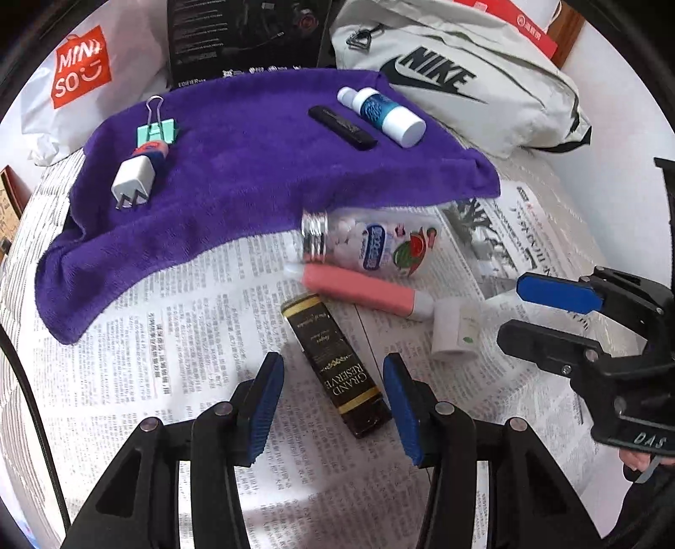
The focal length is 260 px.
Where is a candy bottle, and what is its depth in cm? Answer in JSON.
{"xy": [371, 245], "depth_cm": 13.7}
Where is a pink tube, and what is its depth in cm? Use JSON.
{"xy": [362, 291], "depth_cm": 14.1}
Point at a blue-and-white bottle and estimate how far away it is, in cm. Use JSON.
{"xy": [384, 115], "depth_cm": 20.3}
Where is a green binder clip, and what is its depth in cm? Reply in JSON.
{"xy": [155, 131], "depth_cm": 16.4}
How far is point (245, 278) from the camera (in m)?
0.145
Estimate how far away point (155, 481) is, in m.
0.043
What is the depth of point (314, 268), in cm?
14.1
